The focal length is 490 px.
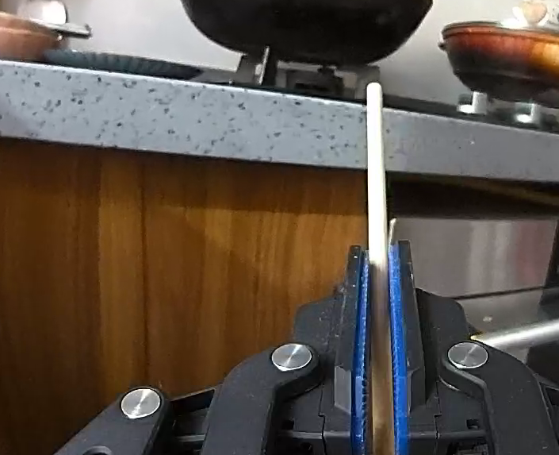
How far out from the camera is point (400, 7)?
0.524m

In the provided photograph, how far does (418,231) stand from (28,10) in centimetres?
74.1

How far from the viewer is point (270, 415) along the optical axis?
7.5 cm

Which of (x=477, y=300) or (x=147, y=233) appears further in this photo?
(x=477, y=300)

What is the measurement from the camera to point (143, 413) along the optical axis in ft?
0.248

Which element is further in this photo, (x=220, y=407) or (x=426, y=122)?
(x=426, y=122)

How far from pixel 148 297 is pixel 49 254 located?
7.6 cm

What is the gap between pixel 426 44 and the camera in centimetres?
96.3

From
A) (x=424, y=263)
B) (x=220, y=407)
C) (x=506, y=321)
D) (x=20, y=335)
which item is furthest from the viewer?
(x=506, y=321)

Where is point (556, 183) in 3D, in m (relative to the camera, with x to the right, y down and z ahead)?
(0.250, -0.034, 0.393)

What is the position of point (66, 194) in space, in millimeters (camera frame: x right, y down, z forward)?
(-143, -16, 304)

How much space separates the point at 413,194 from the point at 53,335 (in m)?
0.316

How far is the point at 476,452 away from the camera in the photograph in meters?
0.068

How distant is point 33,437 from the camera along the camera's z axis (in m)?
0.339

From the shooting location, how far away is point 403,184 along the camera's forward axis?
0.418 m

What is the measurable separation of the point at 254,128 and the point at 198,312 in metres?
0.141

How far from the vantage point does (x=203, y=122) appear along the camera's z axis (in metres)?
0.291

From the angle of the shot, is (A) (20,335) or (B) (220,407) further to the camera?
(A) (20,335)

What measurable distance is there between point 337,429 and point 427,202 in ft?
1.190

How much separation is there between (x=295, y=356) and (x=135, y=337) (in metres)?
0.286

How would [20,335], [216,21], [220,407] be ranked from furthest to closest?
[216,21] > [20,335] > [220,407]

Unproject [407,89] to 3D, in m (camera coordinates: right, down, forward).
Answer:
(0.270, -0.292, 0.981)

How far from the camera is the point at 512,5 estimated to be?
990 mm
